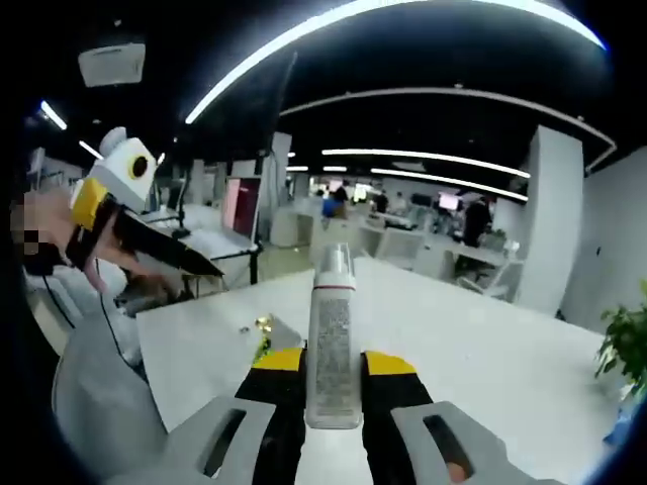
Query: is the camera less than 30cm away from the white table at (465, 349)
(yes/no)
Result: no
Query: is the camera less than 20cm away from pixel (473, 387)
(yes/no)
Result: no
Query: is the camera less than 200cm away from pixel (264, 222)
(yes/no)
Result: no
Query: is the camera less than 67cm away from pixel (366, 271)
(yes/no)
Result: no
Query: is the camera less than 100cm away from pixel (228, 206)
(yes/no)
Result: yes
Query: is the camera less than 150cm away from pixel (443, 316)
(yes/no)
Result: yes
